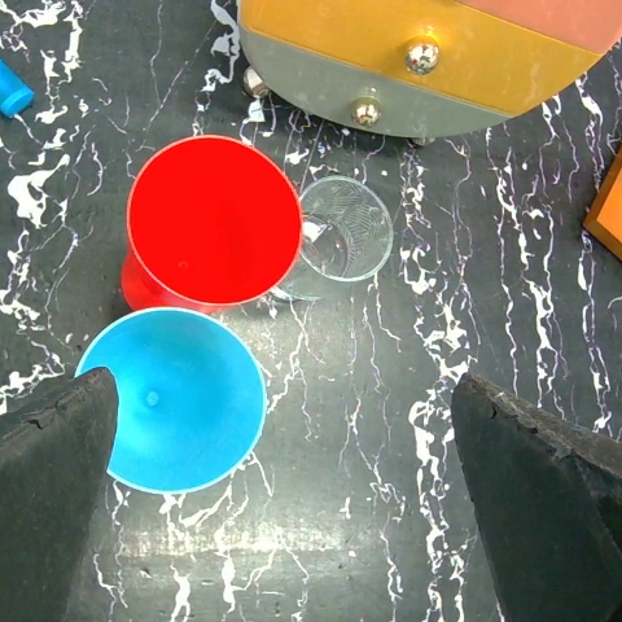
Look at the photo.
Query: Suppose the red cup gets flicked horizontally so it leaves the picture as soon as possible. Does it go left or right?
Result: Left.
Query: Taking rightward in the camera view as positive, is the sideways position of the red cup minus that of the gripper positive or negative?
Result: Negative.
